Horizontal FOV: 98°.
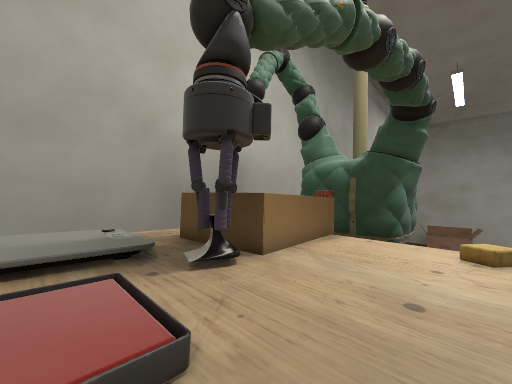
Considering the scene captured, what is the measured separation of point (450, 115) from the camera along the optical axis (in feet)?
14.570

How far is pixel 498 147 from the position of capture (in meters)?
4.241

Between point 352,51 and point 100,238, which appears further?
point 352,51

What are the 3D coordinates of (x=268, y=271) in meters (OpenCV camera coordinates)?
(0.013, 0.084, 0.236)

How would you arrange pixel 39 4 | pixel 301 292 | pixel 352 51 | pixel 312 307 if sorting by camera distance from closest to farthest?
pixel 312 307 < pixel 301 292 < pixel 352 51 < pixel 39 4

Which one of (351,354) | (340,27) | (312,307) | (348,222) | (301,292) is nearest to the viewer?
(351,354)

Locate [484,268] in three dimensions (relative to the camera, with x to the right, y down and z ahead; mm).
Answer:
(276, 92, 271)

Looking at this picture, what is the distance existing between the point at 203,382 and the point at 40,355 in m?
0.062

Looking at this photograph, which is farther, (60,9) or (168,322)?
(60,9)

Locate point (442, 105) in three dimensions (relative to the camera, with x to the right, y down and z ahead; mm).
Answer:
(3329, -1544, 4005)

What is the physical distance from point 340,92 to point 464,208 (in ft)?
13.373

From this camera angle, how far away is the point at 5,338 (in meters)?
0.094

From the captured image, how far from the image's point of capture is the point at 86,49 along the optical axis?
2.828 feet

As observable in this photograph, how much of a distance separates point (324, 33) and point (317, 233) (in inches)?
13.64

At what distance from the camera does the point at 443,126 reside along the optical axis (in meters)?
4.814

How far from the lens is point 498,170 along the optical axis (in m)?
4.228

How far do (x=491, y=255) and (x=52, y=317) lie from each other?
0.422 m

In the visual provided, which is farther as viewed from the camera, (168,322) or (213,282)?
(213,282)

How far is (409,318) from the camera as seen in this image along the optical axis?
0.484 feet

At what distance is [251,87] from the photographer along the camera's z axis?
0.736 meters

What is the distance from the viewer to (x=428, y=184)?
4947mm

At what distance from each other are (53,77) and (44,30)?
15.6 cm

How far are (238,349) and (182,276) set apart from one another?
119 millimetres
